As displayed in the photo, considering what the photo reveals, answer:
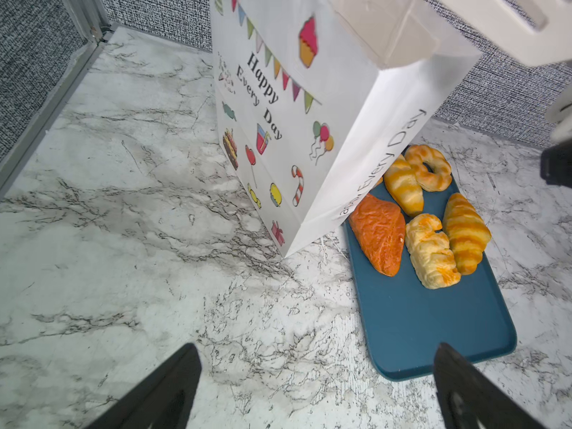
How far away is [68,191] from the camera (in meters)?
0.345

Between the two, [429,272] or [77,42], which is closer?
[429,272]

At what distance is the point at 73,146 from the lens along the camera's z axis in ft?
1.224

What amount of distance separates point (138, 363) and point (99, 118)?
33.2cm

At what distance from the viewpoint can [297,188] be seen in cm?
23.0

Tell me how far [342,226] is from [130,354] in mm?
311

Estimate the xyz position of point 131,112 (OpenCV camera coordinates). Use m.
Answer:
(-0.240, -0.151, 0.414)

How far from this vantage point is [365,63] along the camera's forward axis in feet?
0.393

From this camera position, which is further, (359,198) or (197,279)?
(197,279)

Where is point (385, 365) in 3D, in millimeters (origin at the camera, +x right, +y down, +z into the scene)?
(136, 192, 305)

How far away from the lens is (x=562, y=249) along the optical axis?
0.453m

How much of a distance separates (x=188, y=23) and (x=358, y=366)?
640mm

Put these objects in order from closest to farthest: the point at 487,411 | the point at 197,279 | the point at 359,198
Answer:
the point at 487,411, the point at 359,198, the point at 197,279

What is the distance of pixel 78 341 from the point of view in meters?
0.280

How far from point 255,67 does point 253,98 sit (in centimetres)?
2.9

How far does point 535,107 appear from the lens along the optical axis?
54.2 centimetres

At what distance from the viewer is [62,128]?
0.381 meters

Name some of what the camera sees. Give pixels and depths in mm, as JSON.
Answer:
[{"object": "table", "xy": [109, 186], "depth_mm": 357}, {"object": "teal tray", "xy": [425, 326], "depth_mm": 334}]
